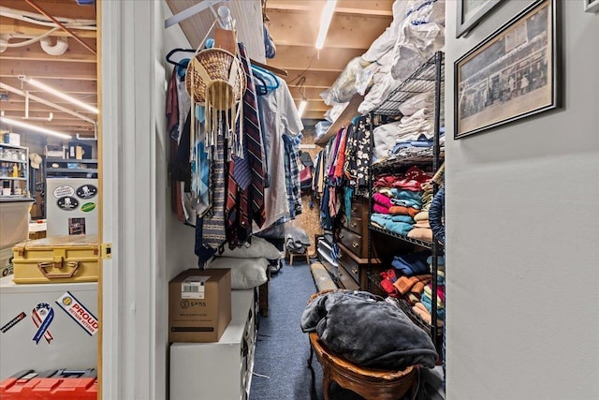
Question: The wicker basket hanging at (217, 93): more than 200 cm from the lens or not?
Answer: no

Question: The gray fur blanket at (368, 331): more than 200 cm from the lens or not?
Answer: no

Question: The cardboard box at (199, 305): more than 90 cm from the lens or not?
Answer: yes

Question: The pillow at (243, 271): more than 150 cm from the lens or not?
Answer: yes

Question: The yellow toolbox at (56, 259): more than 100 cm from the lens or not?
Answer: yes

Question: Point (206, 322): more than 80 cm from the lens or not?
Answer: yes

